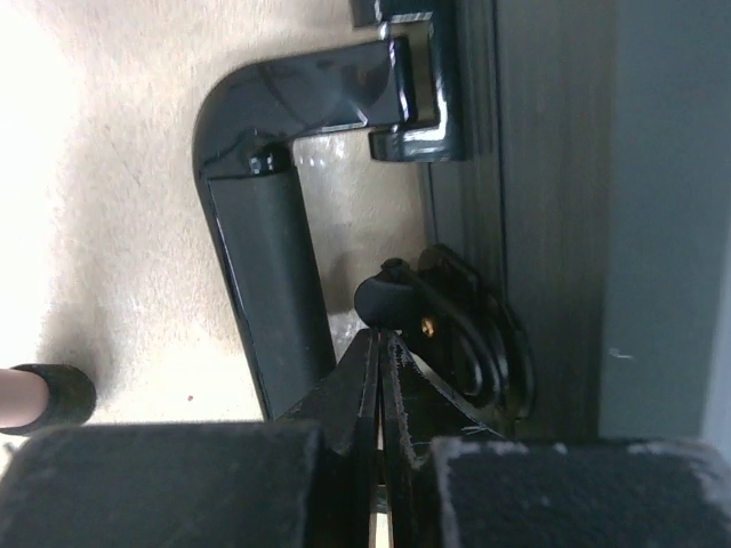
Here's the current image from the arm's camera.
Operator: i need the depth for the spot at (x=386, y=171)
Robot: 14.9 cm
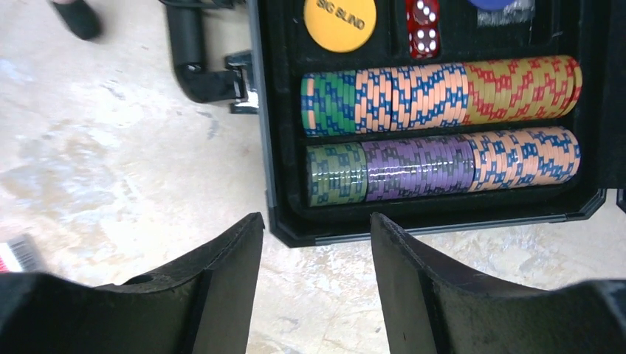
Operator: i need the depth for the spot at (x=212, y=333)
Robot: 8.0 cm
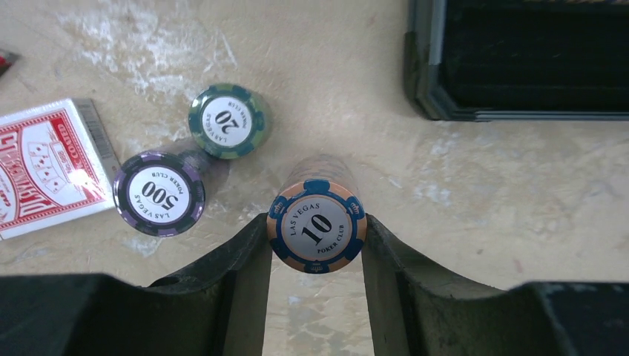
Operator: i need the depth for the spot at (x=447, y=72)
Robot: 16.5 cm
